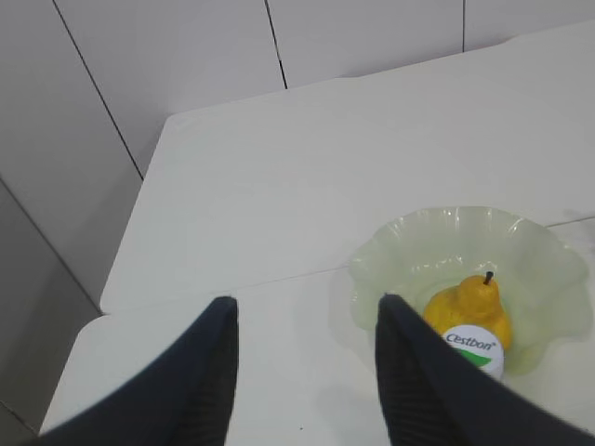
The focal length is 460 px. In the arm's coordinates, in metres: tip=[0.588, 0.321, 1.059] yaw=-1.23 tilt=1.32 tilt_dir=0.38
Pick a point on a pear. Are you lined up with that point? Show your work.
Pear: at (469, 297)
Spot straight below the gripper: below the image
Offset right in the image: about 0.110 m
Offset up in the image: about 0.190 m
Image right, in the arm's axes = (cos(yaw), sin(yaw)) = (cos(-1.23), sin(-1.23)) = (0.334, -0.942)
Image up, in the arm's axes = (-sin(yaw), cos(yaw)) = (0.942, 0.334)
Move = offset right * image right + offset up * image up = 0.110 * (0.334, -0.942) + 0.190 * (0.942, 0.334) = (0.216, -0.040) m
New position = tip + move = (0.588, 0.321) + (0.216, -0.040) = (0.804, 0.281) m
Length of the move = sqrt(0.216^2 + (-0.040)^2) = 0.220 m
Lined up (within 0.02 m)? 0.220 >= 0.02, so no
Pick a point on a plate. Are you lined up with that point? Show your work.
Plate: at (418, 242)
Spot straight below the gripper: below the image
Offset right in the image: about 0.095 m
Offset up in the image: about 0.319 m
Image right, in the arm's axes = (cos(yaw), sin(yaw)) = (cos(-1.23), sin(-1.23)) = (0.334, -0.942)
Image up, in the arm's axes = (-sin(yaw), cos(yaw)) = (0.942, 0.334)
Move = offset right * image right + offset up * image up = 0.095 * (0.334, -0.942) + 0.319 * (0.942, 0.334) = (0.332, 0.017) m
New position = tip + move = (0.588, 0.321) + (0.332, 0.017) = (0.920, 0.338) m
Length of the move = sqrt(0.332^2 + 0.017^2) = 0.332 m
Lined up (within 0.02 m)? 0.332 >= 0.02, so no
